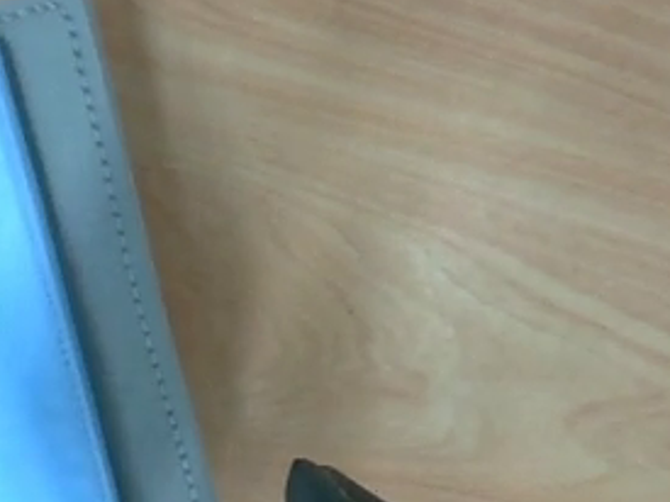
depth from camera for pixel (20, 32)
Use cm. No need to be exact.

Approx. 18 cm.

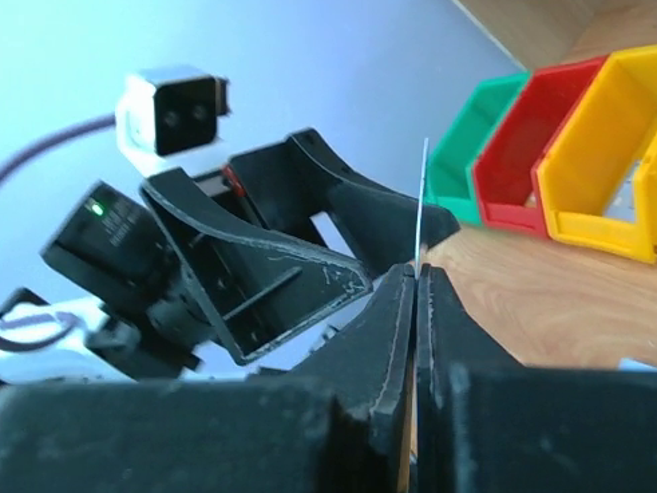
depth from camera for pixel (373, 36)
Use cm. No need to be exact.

Approx. 79 cm.

